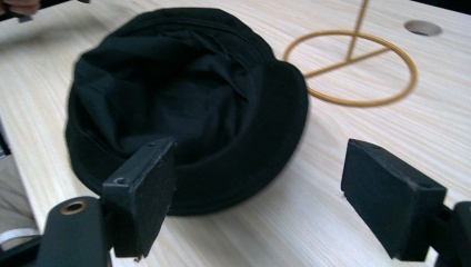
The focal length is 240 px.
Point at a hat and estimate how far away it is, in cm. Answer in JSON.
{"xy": [183, 79], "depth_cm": 25.8}
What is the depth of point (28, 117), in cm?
27.4
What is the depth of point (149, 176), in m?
0.07
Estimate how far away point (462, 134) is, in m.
0.23
